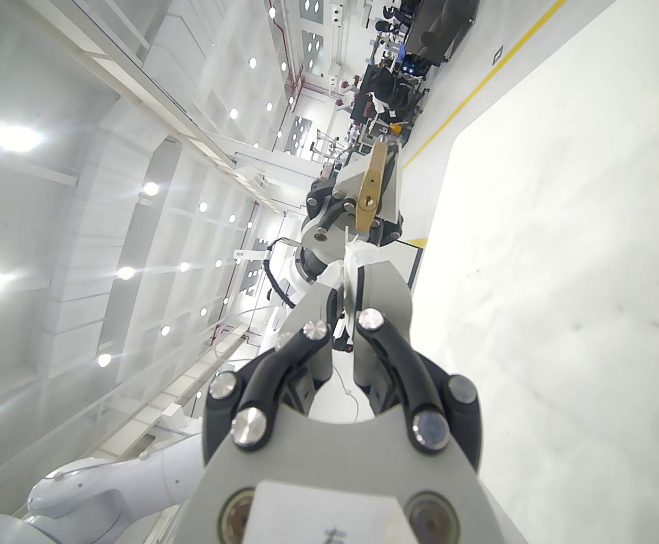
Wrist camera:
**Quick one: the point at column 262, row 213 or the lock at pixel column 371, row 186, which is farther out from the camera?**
the point at column 262, row 213

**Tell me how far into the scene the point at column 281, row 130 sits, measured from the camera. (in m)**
5.976m

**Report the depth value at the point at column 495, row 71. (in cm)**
203.0cm

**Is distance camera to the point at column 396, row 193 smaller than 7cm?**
nope

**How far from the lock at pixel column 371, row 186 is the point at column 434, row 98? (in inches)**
176.6in

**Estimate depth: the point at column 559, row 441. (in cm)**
20.6cm

